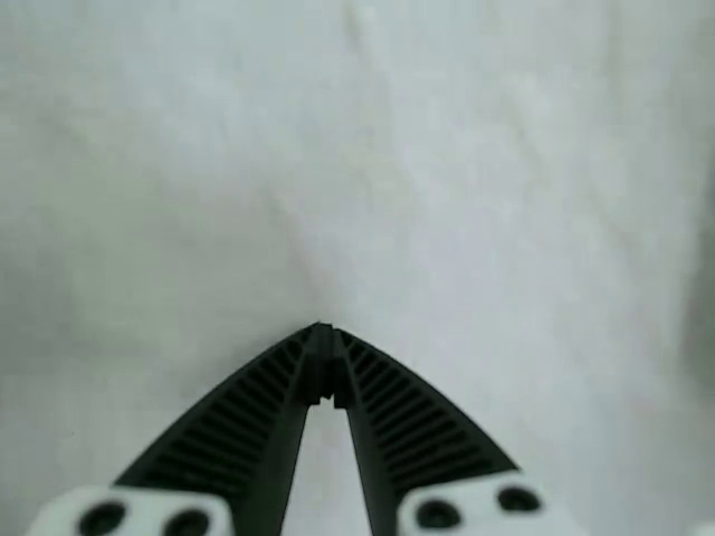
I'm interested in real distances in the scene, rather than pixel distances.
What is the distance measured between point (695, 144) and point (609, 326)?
0.046 metres

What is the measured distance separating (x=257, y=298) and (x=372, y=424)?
0.044 m

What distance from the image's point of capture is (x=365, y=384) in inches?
4.22

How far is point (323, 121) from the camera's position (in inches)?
4.45

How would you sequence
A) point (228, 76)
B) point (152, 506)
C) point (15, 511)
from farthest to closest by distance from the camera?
1. point (15, 511)
2. point (228, 76)
3. point (152, 506)

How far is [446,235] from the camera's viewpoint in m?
0.119

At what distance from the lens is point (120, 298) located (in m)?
0.123

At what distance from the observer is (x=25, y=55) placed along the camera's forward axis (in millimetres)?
110

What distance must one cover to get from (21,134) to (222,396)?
0.248 feet

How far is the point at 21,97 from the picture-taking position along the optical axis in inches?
4.42

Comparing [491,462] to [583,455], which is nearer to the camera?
[491,462]

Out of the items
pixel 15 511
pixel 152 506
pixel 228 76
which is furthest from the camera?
pixel 15 511

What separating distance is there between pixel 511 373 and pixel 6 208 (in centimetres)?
12.8

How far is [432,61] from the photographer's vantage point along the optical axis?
0.110m

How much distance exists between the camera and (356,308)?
0.122 meters

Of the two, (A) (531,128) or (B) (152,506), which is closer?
(B) (152,506)

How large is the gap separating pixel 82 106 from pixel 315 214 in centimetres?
5.7

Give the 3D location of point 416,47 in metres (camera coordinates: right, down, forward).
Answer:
(0.013, -0.047, 0.109)

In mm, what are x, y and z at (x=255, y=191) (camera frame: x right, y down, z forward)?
(-24, -17, 117)

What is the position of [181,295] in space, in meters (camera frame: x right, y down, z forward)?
(-0.043, 0.007, 0.123)

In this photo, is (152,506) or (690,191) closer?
(152,506)

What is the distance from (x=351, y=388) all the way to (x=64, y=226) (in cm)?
7.7

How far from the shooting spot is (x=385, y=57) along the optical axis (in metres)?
0.110
